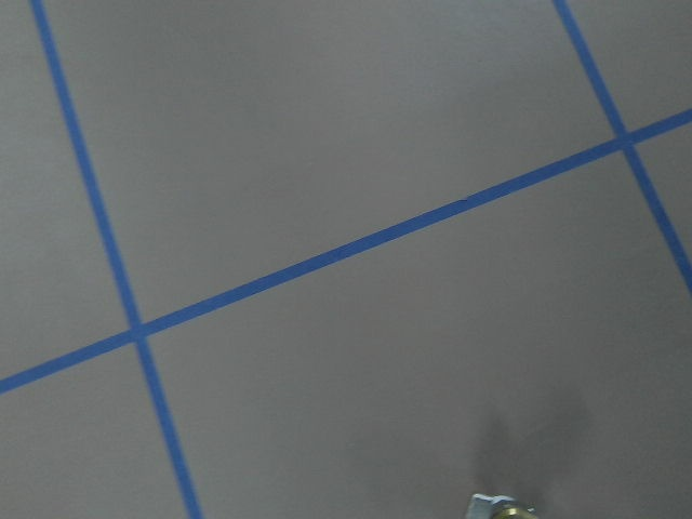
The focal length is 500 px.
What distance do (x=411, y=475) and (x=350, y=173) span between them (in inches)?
9.16

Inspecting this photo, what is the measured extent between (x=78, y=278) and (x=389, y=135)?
269 mm

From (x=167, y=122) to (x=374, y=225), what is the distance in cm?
18.7

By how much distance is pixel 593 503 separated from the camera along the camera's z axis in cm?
36.4

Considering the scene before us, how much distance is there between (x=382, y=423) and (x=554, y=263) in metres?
0.178

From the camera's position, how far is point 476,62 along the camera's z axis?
403 mm

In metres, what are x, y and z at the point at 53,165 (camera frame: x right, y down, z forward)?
(-0.236, -0.077, 0.404)

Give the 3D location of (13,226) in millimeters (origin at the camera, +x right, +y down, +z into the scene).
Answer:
(-265, -28, 399)

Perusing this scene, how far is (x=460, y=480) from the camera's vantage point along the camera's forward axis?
0.368 m

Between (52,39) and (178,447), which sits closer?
(178,447)

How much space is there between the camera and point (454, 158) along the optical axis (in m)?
0.395

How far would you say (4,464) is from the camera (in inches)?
14.91

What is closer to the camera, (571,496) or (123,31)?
(571,496)

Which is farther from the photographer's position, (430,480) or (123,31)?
(123,31)

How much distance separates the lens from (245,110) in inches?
15.91

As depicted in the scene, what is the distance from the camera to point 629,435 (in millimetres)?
368

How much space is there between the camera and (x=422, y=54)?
1.330 feet

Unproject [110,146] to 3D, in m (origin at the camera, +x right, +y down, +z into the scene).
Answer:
(-0.189, -0.093, 0.404)

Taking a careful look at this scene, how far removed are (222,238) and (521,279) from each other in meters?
0.233

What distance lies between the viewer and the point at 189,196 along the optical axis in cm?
39.8

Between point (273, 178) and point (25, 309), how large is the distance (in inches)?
8.61
